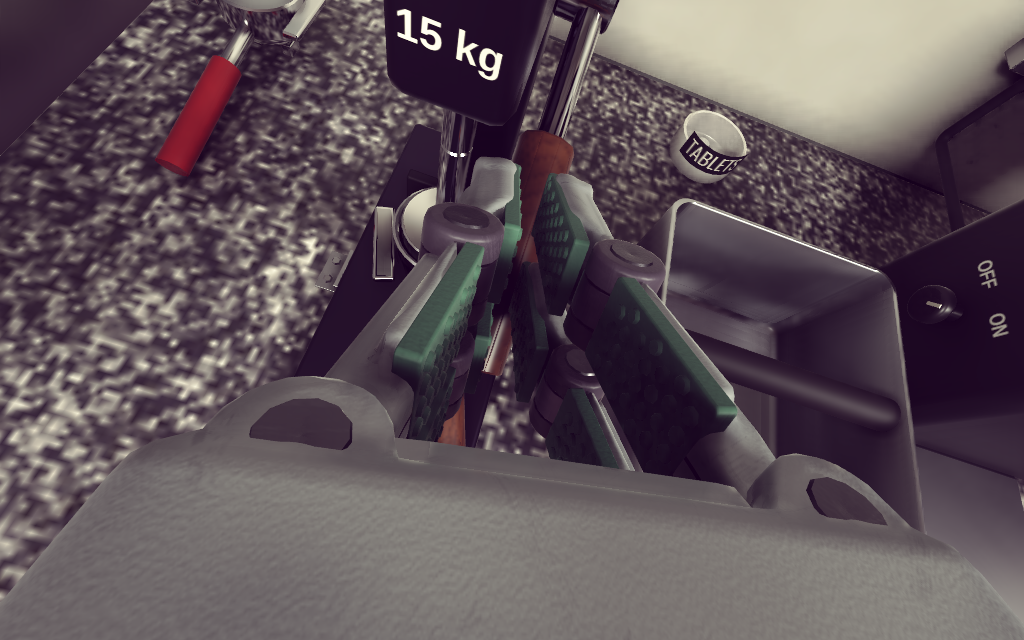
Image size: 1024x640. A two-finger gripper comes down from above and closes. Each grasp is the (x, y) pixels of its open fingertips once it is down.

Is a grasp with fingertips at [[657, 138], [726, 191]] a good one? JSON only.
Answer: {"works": true}

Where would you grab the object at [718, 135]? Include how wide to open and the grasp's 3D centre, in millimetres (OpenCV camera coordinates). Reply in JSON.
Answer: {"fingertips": [[668, 124], [736, 178]], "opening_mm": 90, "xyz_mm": [198, -175, 454]}

